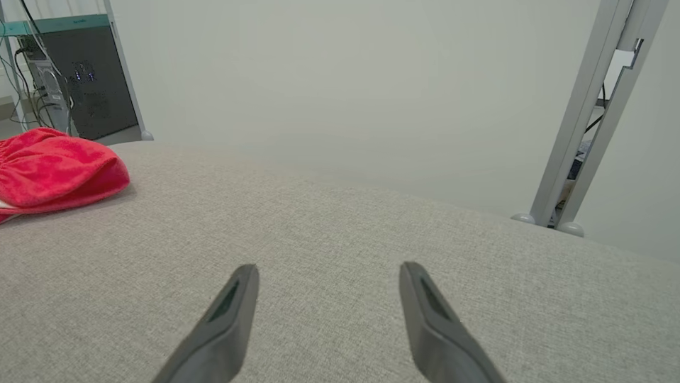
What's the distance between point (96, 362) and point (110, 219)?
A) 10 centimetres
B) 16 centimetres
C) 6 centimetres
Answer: B)
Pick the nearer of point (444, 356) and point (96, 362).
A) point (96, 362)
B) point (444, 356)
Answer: B)
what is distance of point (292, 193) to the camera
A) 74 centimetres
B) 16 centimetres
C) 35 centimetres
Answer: C)
